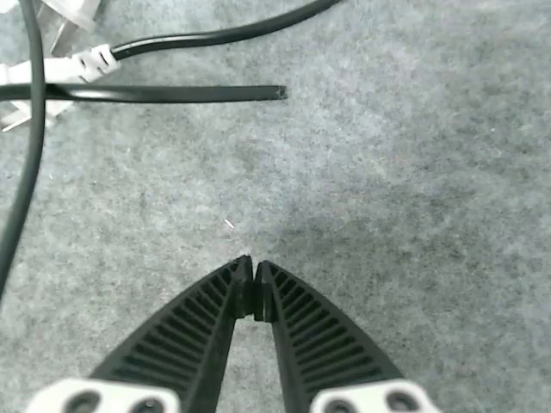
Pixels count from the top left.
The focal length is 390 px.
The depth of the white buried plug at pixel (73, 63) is 158 millimetres.
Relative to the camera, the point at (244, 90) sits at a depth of 155 millimetres.
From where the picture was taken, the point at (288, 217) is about 148 millimetres away.
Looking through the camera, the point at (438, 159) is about 144 millimetres away.
